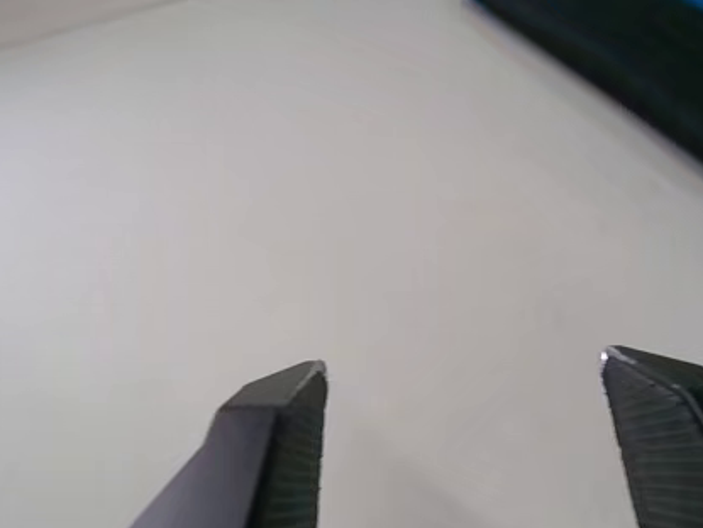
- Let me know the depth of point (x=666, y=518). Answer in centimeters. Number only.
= 7.2
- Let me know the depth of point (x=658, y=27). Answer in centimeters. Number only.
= 28.9
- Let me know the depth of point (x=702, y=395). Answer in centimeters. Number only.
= 6.9
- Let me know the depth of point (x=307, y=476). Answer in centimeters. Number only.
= 7.7
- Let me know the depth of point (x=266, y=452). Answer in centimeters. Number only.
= 6.6
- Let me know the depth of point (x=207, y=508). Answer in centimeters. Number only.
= 6.1
